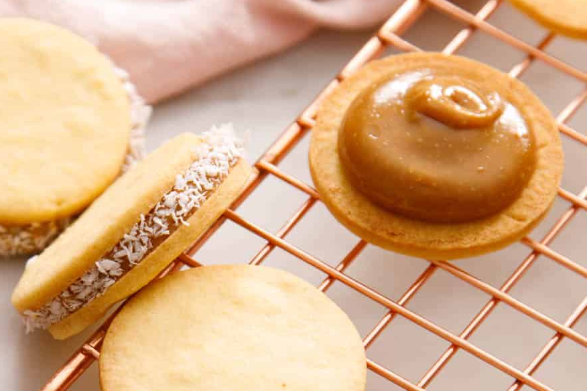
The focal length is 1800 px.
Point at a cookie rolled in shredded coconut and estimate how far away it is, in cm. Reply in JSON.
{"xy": [148, 227], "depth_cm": 38.0}
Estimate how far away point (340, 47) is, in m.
0.46
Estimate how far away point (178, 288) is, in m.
0.39
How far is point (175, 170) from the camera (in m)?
0.38
